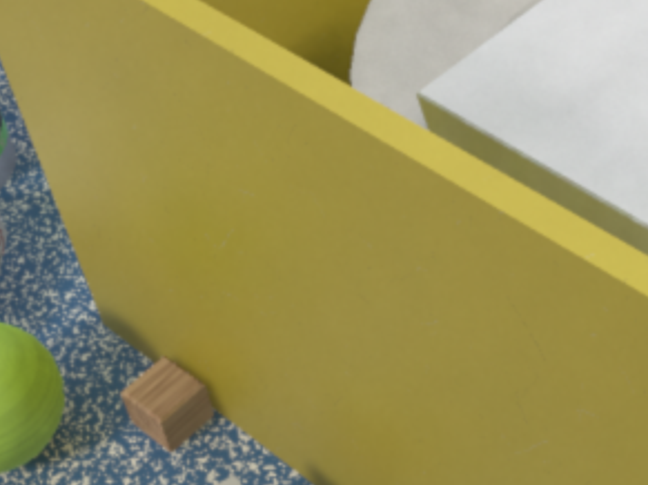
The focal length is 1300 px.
Of the spot at pixel (250, 345) and the spot at pixel (36, 321), the more remote from the camera is the spot at pixel (36, 321).
The image puts the cube at pixel (168, 403) at a depth of 0.512 m.
The distance between the camera and the spot at pixel (299, 352) comes out to 0.434 m.
